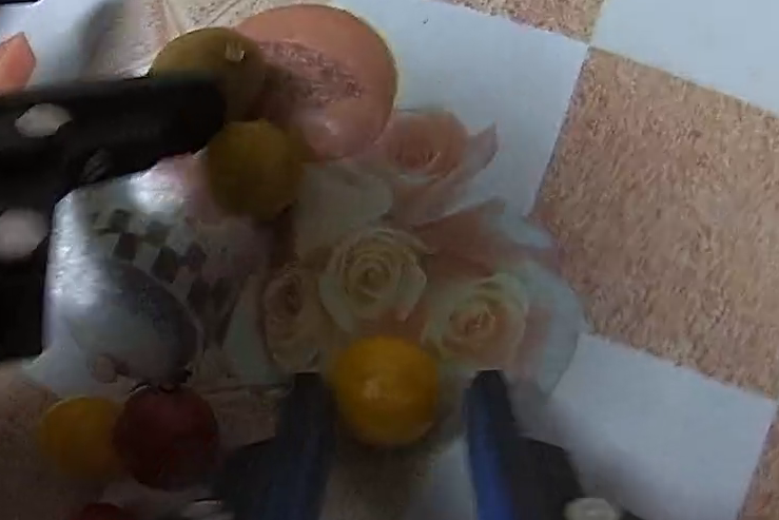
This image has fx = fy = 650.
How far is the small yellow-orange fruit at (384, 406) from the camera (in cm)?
12.5
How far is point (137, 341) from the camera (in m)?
0.144
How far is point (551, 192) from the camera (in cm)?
13.7
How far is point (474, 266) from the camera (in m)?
0.136
